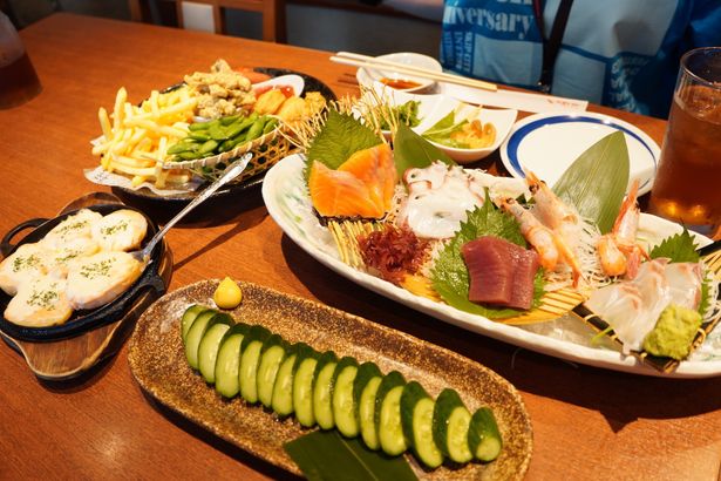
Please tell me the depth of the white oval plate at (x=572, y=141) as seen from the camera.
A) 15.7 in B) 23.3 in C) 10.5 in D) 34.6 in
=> B) 23.3 in
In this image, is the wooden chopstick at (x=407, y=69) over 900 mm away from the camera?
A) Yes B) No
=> B) No
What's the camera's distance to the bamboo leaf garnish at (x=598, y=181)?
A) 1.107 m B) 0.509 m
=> B) 0.509 m
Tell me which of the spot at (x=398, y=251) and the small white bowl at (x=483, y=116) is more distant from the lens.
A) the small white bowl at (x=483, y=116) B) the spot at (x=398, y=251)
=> A) the small white bowl at (x=483, y=116)
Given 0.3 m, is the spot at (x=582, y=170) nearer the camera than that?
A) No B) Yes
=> A) No
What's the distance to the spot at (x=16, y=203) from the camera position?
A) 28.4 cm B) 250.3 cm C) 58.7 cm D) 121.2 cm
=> C) 58.7 cm
